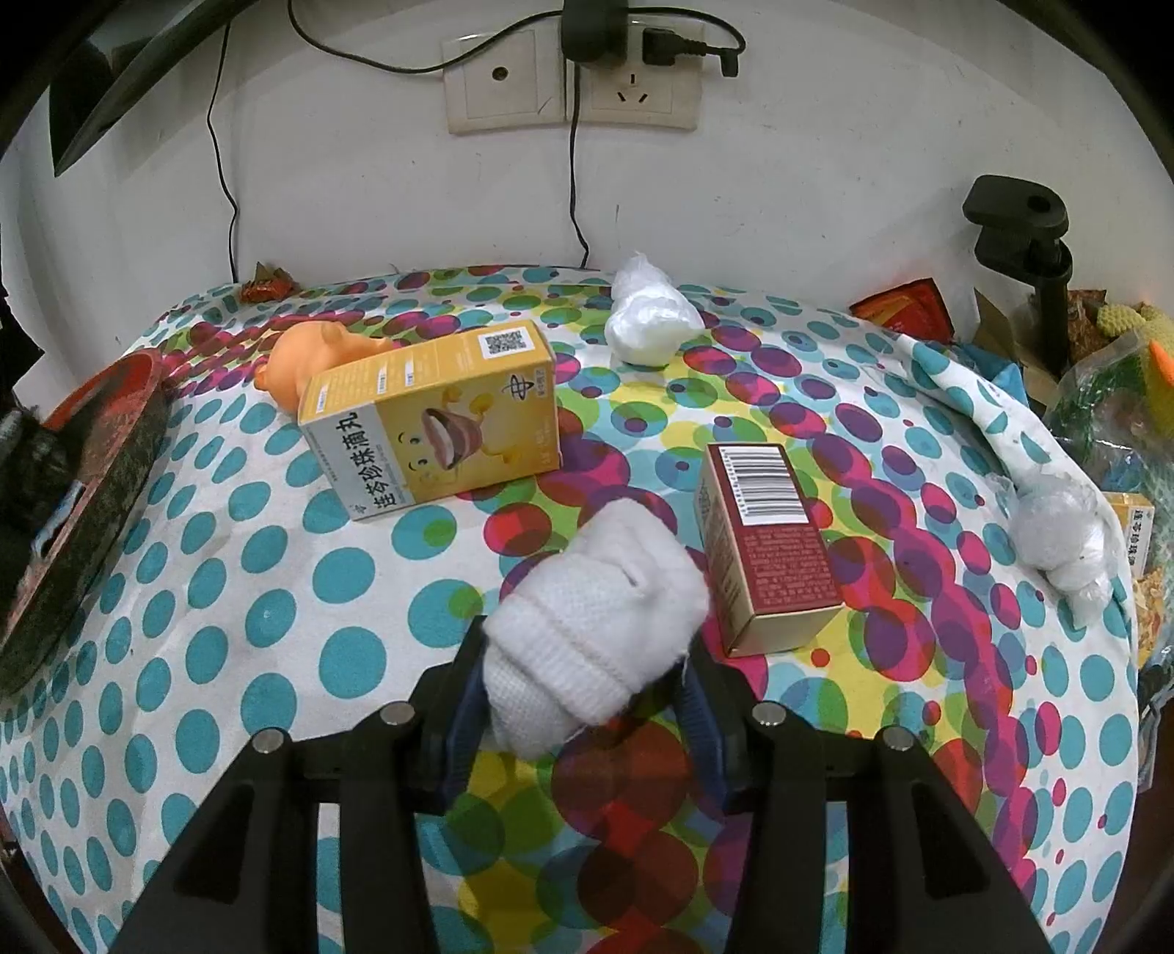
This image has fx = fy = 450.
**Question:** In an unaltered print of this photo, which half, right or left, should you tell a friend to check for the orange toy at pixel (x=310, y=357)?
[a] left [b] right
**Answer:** a

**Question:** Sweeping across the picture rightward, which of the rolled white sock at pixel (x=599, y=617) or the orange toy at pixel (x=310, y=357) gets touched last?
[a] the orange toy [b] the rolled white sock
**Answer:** b

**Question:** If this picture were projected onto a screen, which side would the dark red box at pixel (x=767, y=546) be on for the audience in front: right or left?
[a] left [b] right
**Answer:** b

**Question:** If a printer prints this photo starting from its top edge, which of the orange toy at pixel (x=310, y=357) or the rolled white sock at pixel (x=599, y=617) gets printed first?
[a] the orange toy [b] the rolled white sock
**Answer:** a

